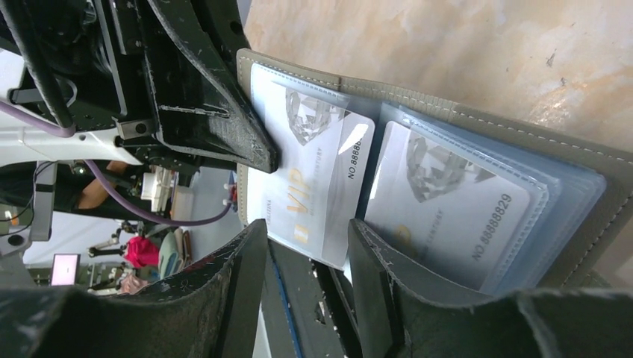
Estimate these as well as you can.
[request] Sideways adjustment for the white credit card @ [447, 209]? Measure in inches.
[reply] Right: 1.9 inches.
[request] Estimate the left/right move needed to align the gripper with the card holder @ [610, 160]. Measure in inches.
[reply] Right: 3.4 inches.
